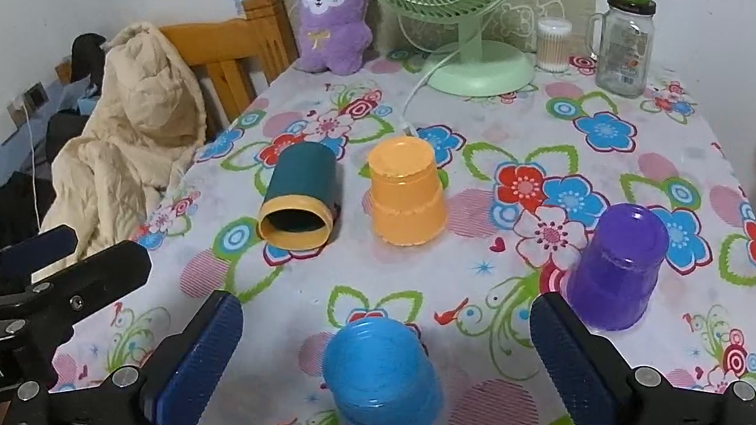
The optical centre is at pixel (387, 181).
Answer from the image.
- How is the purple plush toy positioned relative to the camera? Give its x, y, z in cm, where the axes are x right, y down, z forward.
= (-8.2, -24.7, 58.6)
